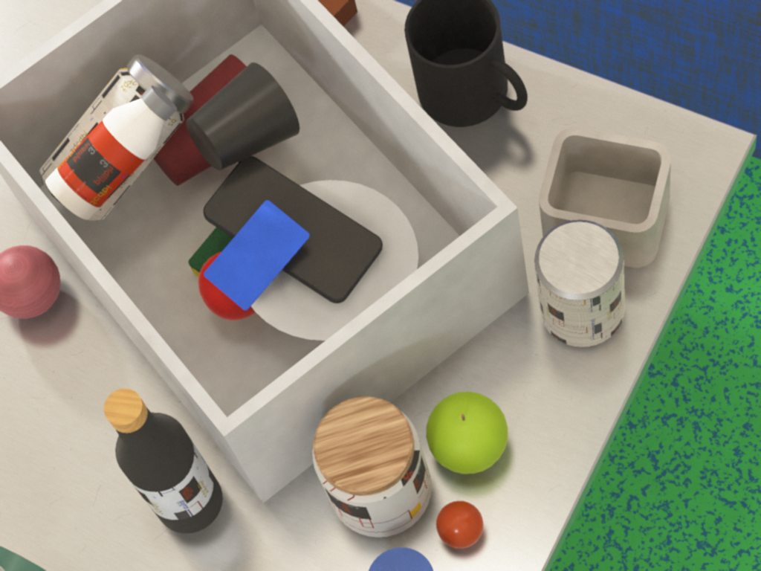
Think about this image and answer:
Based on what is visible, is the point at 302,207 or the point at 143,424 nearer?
the point at 143,424

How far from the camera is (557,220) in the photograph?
1.645 metres

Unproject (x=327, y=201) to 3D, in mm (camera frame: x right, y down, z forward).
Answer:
(-47, -74, 1675)

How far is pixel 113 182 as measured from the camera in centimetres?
162.8

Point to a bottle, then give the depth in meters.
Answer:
[163, 464], 1.506 meters

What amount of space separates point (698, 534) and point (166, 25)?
0.937 meters

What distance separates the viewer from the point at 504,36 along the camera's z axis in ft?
8.170

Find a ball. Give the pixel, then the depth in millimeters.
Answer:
[27,282], 1694 millimeters

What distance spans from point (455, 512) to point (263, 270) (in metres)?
0.264

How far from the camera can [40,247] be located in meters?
1.776

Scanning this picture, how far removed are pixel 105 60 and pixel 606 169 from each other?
463 millimetres

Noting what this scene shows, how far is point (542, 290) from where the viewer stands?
1597 mm

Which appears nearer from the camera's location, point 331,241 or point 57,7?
point 331,241

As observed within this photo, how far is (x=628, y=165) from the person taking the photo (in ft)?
5.565

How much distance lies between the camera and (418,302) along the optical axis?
1.548 meters

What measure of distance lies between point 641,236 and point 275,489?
0.384 metres

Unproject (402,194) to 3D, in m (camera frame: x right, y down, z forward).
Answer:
(0.020, -0.084, 1.747)

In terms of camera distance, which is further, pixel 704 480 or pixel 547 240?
pixel 704 480

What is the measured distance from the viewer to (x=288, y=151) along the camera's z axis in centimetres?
178.1
